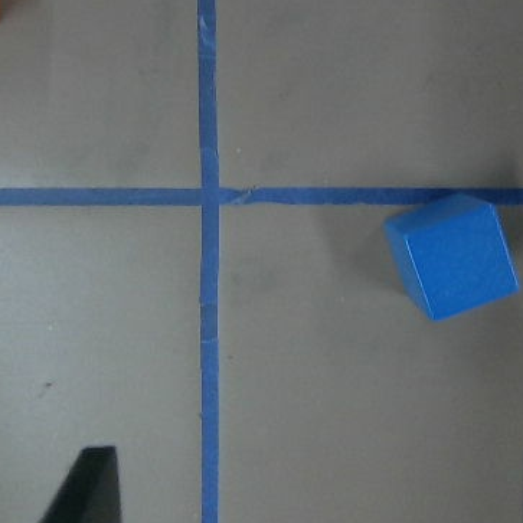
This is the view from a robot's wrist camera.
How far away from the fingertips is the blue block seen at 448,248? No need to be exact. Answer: 20cm.
